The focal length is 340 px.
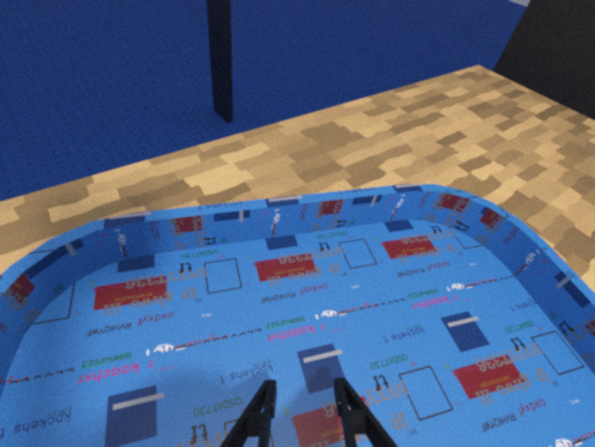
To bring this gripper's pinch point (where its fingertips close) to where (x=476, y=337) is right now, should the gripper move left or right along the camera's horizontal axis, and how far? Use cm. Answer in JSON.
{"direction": "right", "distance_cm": 8.6}

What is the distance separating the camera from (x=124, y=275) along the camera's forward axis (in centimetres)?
17.0

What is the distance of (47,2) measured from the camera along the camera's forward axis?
82.91 inches

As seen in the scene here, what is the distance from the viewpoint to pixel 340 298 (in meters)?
0.18

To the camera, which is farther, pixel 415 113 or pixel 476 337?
pixel 415 113

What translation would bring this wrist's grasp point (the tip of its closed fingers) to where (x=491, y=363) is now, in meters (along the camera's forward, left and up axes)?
(0.025, -0.089, -0.001)

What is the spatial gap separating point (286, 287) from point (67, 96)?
1682mm

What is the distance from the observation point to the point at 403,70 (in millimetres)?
2060

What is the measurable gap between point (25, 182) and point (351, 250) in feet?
4.13

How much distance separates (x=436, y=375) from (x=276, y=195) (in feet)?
0.45

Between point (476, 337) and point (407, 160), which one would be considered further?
point (407, 160)

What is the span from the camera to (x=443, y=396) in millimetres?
149

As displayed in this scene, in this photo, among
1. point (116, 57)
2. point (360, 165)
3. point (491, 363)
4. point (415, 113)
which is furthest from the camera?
point (116, 57)

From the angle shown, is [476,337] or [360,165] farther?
[360,165]

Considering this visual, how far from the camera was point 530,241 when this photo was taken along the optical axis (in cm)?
18.8

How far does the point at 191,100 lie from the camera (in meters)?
1.53

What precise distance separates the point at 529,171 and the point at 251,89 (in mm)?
1567

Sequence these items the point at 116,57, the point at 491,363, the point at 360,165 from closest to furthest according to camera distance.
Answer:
the point at 491,363, the point at 360,165, the point at 116,57

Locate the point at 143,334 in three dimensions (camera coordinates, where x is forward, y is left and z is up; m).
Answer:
(0.151, 0.068, -0.049)

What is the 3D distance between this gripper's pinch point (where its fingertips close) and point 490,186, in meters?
0.21

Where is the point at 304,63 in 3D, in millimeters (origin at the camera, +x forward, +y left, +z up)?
(1949, -40, 912)

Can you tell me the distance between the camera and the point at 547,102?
384 millimetres

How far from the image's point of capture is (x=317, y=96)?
1702 millimetres

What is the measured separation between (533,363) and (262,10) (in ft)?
9.39

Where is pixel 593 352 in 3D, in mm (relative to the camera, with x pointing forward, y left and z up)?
(164, -142, -62)

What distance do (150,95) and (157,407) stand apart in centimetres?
164.1
